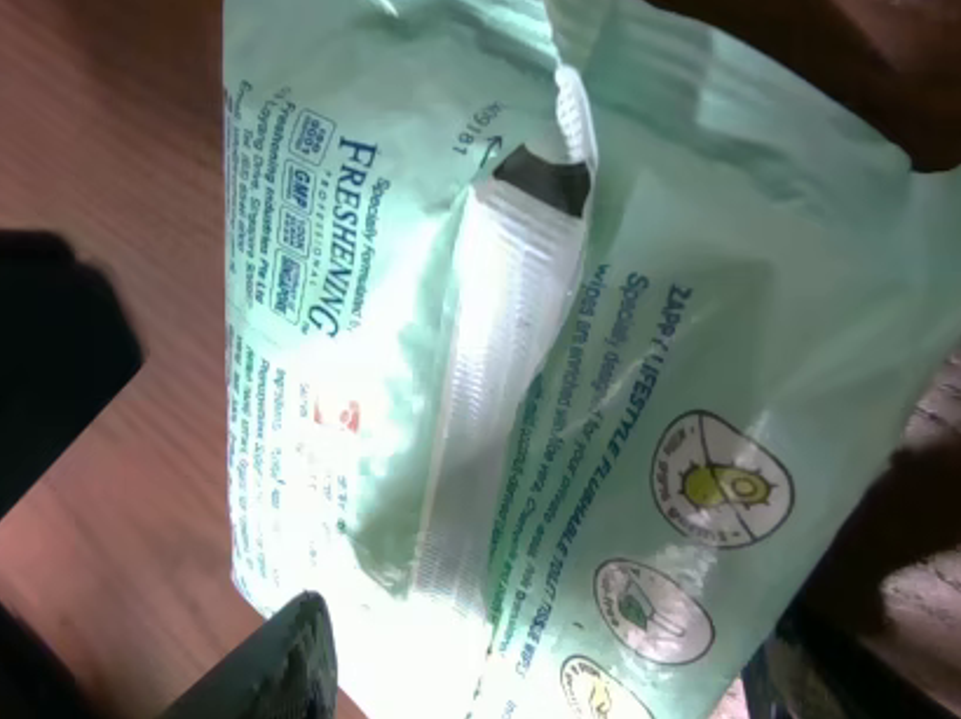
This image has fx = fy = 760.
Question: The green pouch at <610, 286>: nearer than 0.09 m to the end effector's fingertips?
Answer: Yes

